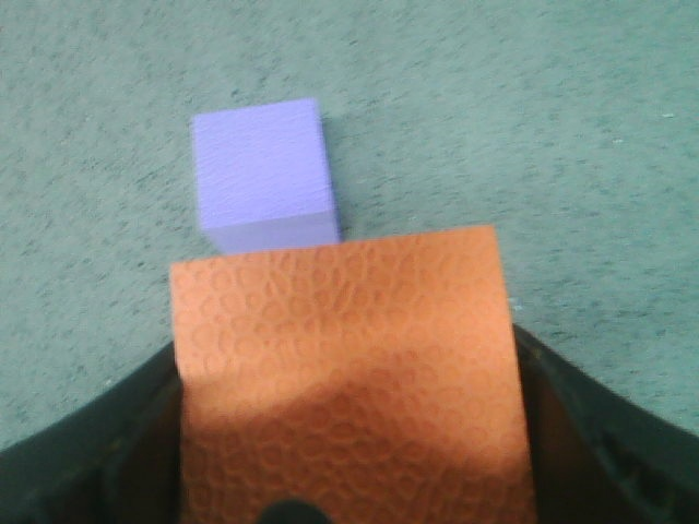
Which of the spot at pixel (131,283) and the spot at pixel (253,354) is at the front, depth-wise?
spot at pixel (253,354)
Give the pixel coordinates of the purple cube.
(264,175)
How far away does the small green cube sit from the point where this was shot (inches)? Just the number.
not in view
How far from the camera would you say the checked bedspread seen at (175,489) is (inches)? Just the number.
not in frame
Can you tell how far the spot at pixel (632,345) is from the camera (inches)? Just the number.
10.6
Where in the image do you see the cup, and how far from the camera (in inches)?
no cup visible
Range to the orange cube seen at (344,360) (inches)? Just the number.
3.7
